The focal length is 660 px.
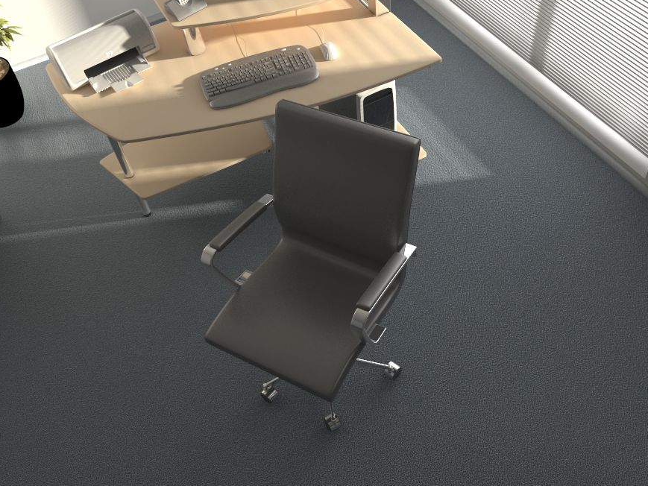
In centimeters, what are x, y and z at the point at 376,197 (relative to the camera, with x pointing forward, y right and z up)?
(207, 16, 14)

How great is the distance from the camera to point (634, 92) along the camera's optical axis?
2.99 metres

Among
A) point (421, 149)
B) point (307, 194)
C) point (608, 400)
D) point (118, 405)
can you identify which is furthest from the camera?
point (421, 149)

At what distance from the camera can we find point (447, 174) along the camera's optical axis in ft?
10.8

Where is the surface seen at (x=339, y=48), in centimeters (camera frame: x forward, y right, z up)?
(279, 7, 82)

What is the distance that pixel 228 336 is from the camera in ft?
7.13

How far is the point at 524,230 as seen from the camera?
3.02 meters

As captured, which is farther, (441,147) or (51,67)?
(441,147)

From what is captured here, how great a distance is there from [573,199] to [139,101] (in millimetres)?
1999

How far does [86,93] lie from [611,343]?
237 centimetres

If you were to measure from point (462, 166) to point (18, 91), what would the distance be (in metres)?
2.56

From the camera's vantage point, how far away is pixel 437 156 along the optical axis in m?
3.36

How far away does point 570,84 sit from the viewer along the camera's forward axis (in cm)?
336

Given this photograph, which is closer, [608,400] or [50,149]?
[608,400]

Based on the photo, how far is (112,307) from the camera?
2.96 m

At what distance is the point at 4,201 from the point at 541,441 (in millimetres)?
2855

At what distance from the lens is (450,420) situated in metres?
2.49

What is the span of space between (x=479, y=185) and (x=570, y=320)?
2.69ft

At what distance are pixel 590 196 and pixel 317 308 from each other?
1.60 metres

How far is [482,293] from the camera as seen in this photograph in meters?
2.83

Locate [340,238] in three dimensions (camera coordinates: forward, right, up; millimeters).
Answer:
(2255, 55, 14)

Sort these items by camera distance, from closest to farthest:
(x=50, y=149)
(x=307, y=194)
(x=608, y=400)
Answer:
(x=307, y=194) < (x=608, y=400) < (x=50, y=149)

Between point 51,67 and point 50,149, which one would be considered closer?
point 51,67
